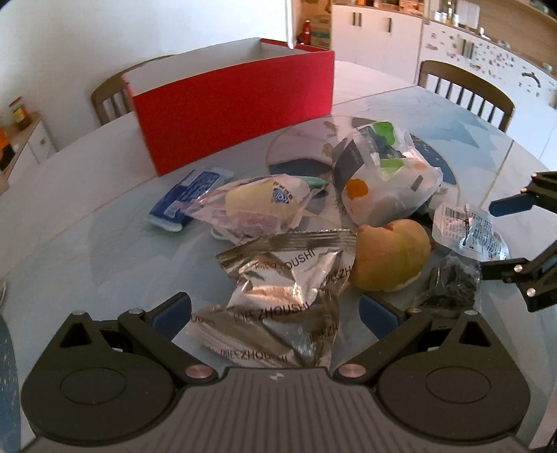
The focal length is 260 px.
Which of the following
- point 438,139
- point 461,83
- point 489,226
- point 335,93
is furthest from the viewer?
point 461,83

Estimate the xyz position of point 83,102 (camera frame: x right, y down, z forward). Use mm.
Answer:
(-818, -551, 777)

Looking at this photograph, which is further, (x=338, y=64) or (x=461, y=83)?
(x=461, y=83)

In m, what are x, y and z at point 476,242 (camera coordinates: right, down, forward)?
(0.175, 0.009, 0.178)

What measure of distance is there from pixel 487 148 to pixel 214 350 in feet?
1.676

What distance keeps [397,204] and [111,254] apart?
10.36 inches

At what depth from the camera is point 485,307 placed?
16.2cm

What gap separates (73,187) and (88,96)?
0.853m

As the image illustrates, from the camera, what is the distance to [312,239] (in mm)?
172

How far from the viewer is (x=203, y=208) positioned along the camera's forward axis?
202 mm

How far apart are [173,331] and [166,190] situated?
0.674 feet

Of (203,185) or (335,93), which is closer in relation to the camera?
(203,185)

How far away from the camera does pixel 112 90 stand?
0.764 m

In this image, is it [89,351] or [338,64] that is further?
[338,64]

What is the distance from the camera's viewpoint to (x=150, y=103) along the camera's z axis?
225 millimetres

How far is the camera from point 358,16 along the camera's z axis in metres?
1.719

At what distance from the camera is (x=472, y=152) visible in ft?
1.059

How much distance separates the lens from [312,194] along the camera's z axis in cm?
22.1

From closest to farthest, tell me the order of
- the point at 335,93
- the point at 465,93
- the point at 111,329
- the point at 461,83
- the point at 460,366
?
the point at 460,366
the point at 111,329
the point at 335,93
the point at 461,83
the point at 465,93

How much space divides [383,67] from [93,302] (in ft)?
8.534

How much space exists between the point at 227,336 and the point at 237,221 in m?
0.083

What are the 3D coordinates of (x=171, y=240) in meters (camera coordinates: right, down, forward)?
(-0.096, 0.008, 0.227)

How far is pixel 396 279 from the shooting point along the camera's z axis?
0.523 feet
